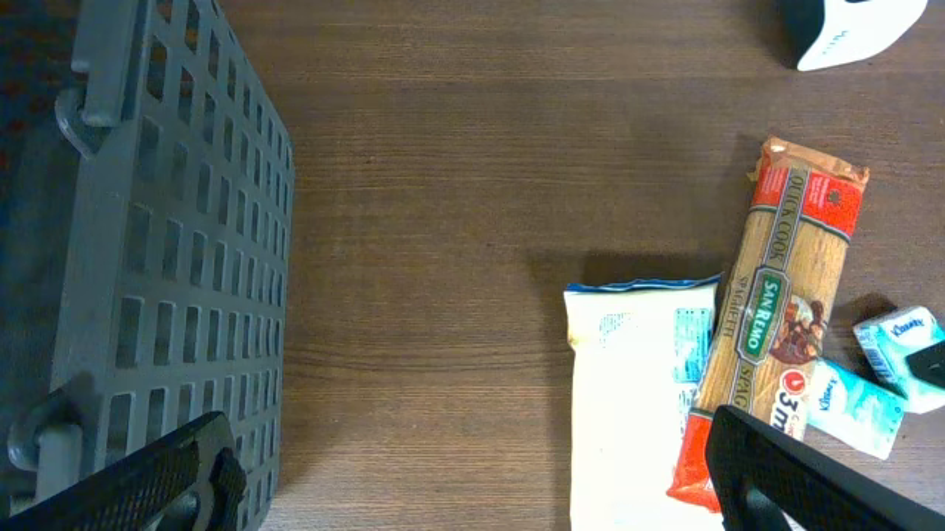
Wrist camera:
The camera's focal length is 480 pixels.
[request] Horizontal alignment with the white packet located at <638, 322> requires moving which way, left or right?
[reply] Right.
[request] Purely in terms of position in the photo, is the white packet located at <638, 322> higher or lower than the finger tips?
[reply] Higher.
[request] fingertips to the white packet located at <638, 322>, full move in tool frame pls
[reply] Right 13.0cm; down 13.6cm; forward 25.5cm.
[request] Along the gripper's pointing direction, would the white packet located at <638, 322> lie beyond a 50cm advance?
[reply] No.
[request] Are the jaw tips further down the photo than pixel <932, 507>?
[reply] No.
